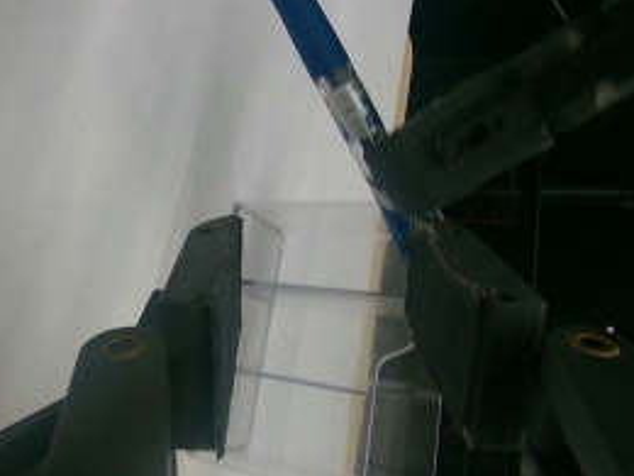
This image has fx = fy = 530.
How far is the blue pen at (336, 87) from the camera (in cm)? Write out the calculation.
Real span: about 1.1 cm
Edges: (322, 95), (357, 78)
Span in the image = sqrt((357 - 322)^2 + (95 - 78)^2) = 39 px
Distance = focal length * real span / span in the image = 530 * 1.1 / 39 = 14.9 cm
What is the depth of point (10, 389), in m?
0.165
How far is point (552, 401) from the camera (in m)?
0.066
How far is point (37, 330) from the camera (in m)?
0.174
